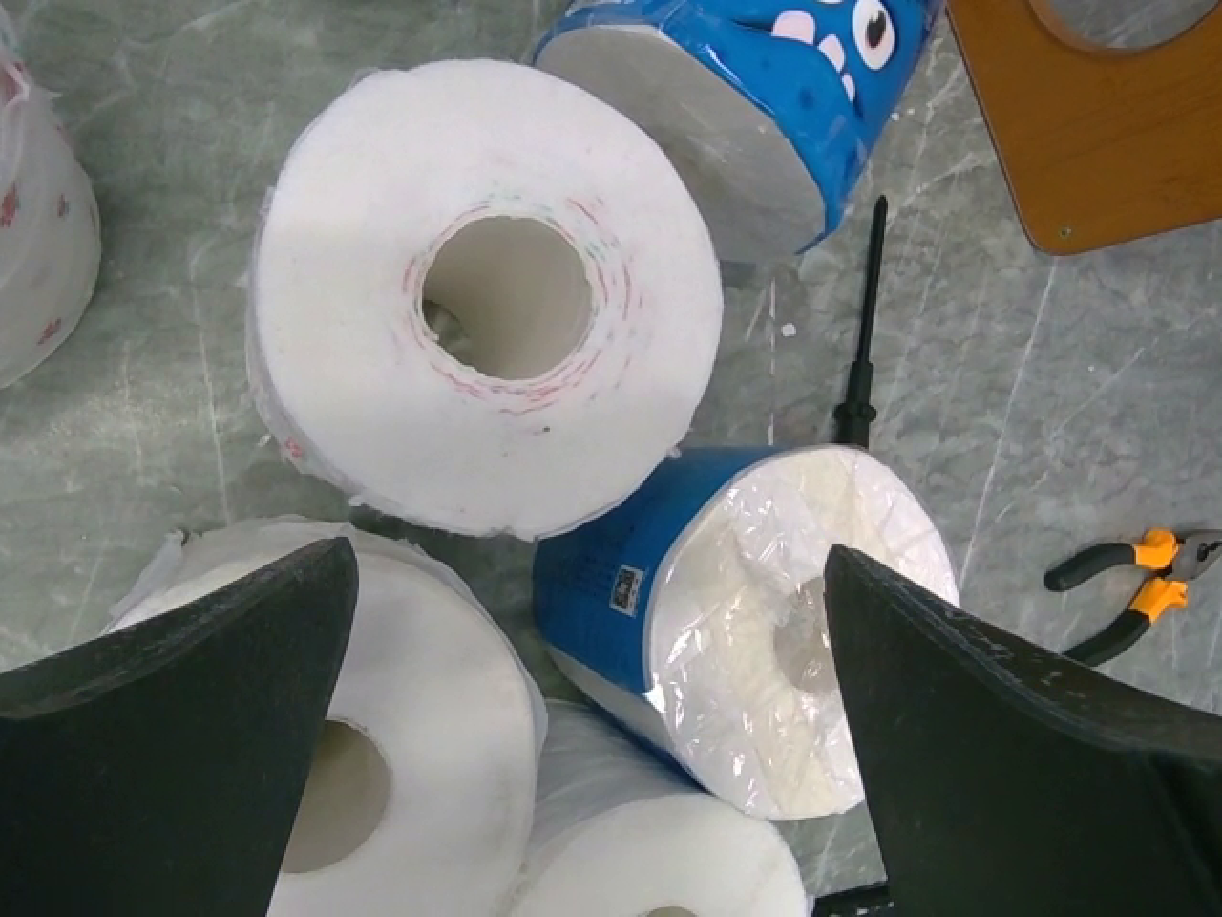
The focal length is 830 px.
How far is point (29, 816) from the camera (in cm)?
6.7
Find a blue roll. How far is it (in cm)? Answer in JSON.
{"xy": [760, 85], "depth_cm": 22.8}
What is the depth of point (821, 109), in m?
0.238
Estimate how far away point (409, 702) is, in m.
0.192
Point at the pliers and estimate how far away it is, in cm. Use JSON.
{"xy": [1186, 553], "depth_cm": 46.6}
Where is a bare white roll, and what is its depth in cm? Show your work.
Position in the image: (478, 199)
Opposite edges: (258, 241), (712, 355)
Size in pixels = √((712 − 258)² + (355 − 241)²) = 468 px
Physical size ≈ 10.7 cm
Distance from the camera = focal length × physical size / size in pixels = 830 × 10.7 / 468 = 19.0 cm
